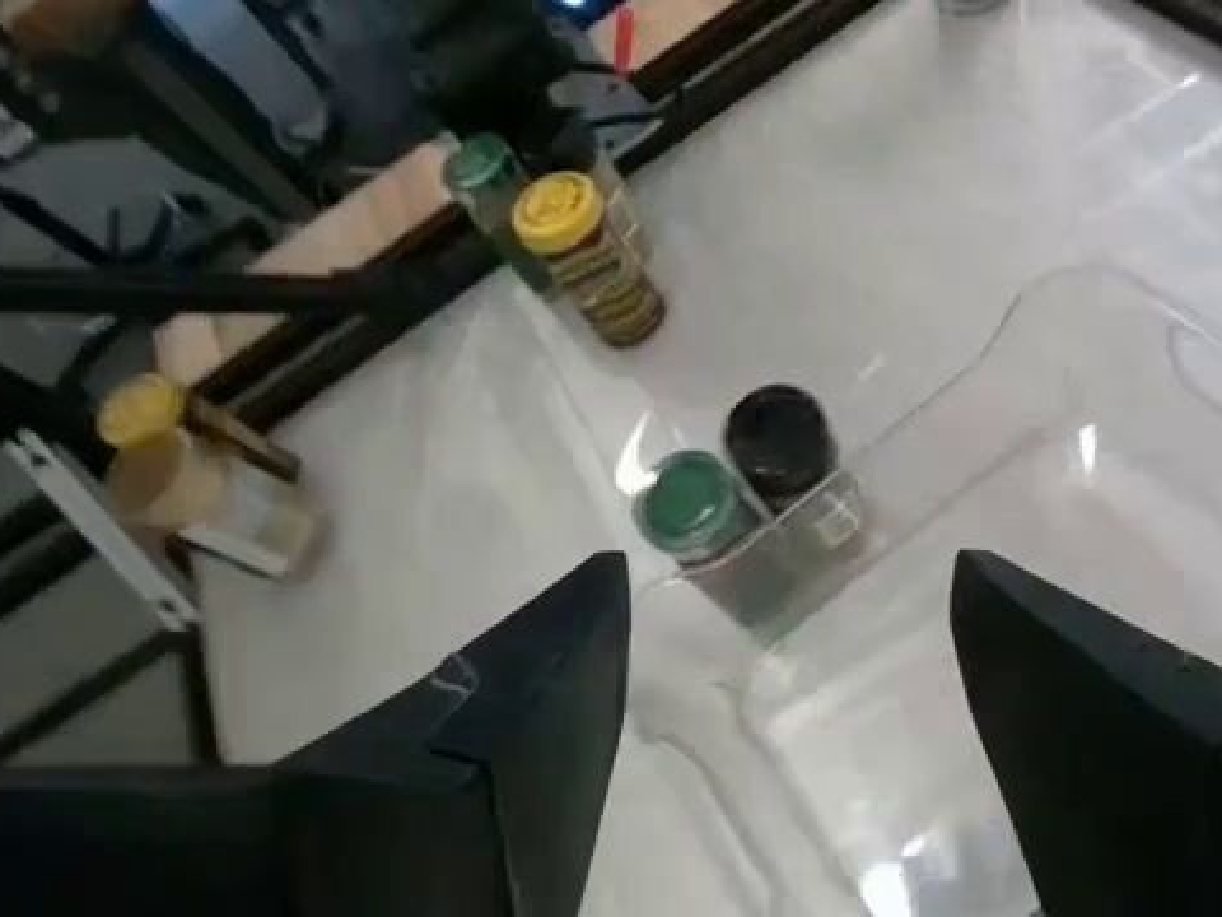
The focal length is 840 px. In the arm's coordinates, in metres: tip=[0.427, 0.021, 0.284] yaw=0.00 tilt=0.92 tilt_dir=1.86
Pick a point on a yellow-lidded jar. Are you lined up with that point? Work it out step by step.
Yellow-lidded jar: pixel (563, 227)
Where the gripper would land if lowered straight down: (993, 822)
Gap right in the picture ≈ -0.168 m
Gap up in the picture ≈ 0.280 m
Picture right, in the arm's axes = (cos(yaw), sin(yaw)) = (cos(0.00), sin(0.00)) = (1.000, 0.000)
Picture up, in the arm's axes = (-sin(yaw), cos(yaw)) = (0.000, 1.000)
Move = gap right · picture right + gap up · picture up = -0.168 · (1.000, 0.000) + 0.280 · (0.000, 1.000) = (-0.168, 0.280) m
Target = tip + move = (0.427, 0.021) + (-0.168, 0.280) = (0.259, 0.301) m
Distance to move = √((-0.168)² + 0.280²) = 0.327 m
Lined up (within 0.02 m)? 0.327 ≥ 0.02, so no
